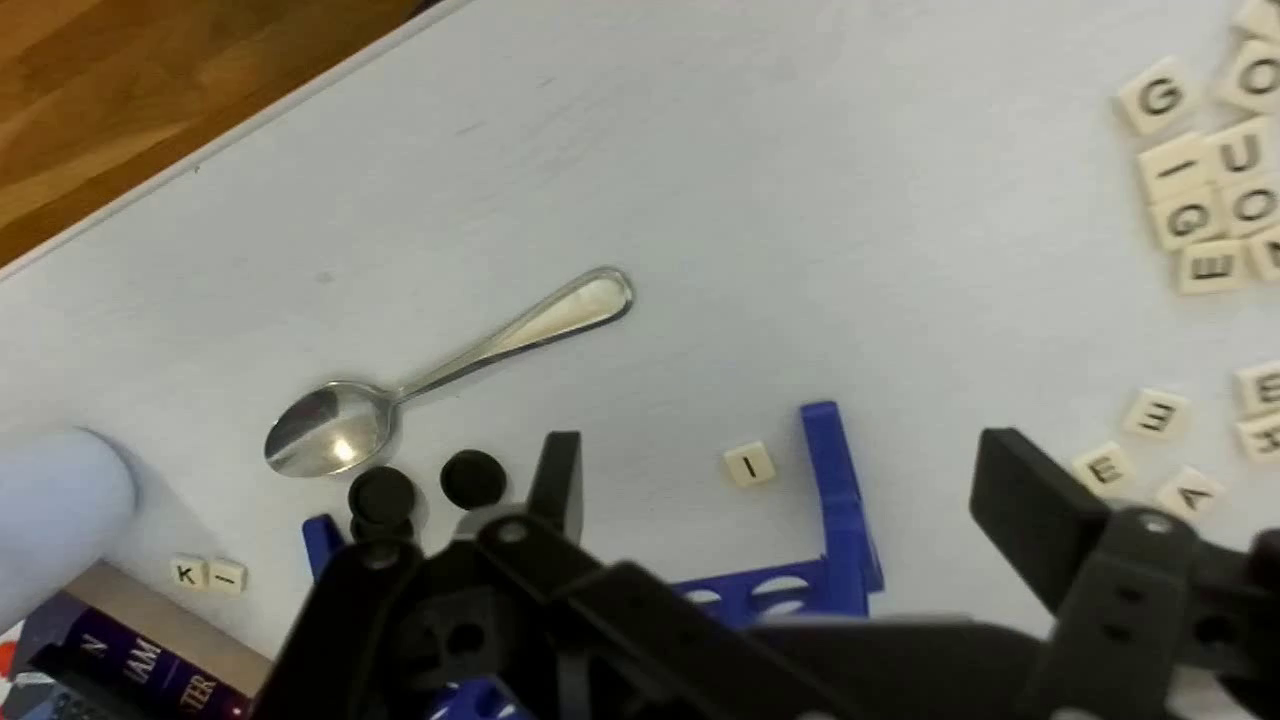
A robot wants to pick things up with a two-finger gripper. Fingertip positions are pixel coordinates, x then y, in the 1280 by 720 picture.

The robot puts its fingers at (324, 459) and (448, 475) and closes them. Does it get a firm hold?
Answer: No

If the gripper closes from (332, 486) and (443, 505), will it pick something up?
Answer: Yes

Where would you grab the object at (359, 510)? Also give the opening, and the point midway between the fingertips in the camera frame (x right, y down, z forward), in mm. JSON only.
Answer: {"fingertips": [[317, 452], [451, 541]], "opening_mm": 80, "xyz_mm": [-131, 67, 371]}

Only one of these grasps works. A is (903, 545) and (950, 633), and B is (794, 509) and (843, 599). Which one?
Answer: B

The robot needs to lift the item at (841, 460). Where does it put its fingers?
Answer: [[747, 618], [865, 493]]

